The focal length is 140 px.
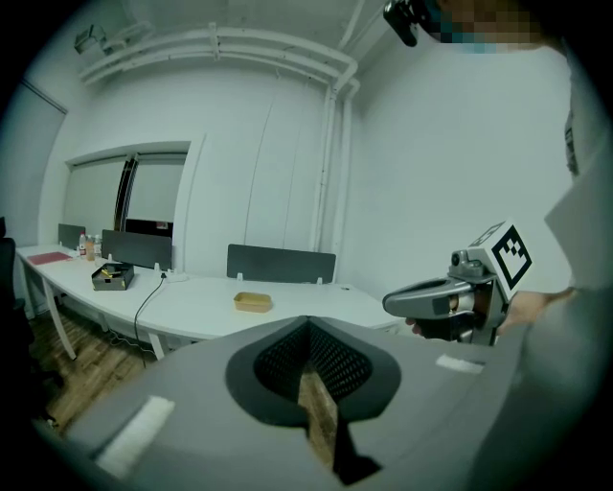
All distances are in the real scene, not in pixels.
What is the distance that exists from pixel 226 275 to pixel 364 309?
3.007 ft

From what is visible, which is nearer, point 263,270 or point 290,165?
point 263,270

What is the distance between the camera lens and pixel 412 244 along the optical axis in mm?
778

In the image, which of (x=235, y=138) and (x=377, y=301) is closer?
(x=377, y=301)

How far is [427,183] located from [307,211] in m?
0.893

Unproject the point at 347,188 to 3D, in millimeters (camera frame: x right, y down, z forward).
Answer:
(363, -494, 1203)

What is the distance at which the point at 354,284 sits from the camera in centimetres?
117.7

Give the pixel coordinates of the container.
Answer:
(254, 302)

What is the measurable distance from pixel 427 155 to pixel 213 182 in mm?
1525

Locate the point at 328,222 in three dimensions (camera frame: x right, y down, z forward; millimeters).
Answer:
(192, -187, 1241)

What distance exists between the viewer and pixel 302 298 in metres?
0.825

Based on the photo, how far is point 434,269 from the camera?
0.632 metres

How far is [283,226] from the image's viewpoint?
3.749ft

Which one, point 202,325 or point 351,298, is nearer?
point 202,325

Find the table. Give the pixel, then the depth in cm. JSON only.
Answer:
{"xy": [192, 312], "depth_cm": 48.3}

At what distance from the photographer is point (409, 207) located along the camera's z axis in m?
0.815

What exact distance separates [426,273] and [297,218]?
98.1cm

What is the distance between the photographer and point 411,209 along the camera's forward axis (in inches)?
31.61

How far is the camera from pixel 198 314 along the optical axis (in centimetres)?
48.2
